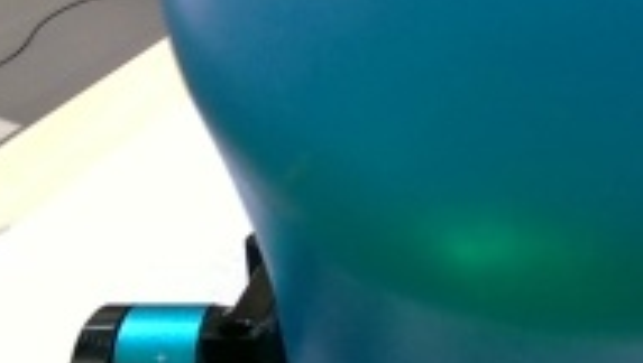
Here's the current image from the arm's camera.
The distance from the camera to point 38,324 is thirty-one centimetres.
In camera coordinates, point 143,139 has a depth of forty centimetres.
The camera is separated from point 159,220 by thirty-five centimetres.
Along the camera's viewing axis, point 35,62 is one hundred ninety-nine centimetres out.
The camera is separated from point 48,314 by thirty-one centimetres.
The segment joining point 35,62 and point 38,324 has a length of one hundred eighty-two centimetres.
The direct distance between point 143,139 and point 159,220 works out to seven centimetres.
